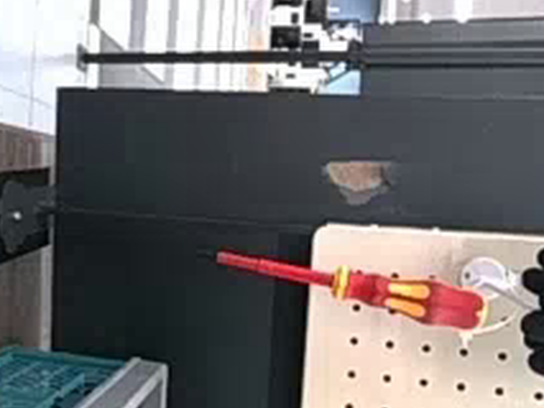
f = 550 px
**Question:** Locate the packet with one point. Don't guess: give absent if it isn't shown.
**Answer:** absent

